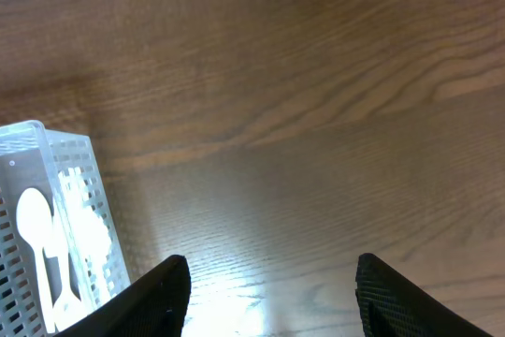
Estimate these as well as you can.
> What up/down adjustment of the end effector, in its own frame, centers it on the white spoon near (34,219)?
123 mm down
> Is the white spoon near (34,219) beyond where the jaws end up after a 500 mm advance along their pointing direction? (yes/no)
no
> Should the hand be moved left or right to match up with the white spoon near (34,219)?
left
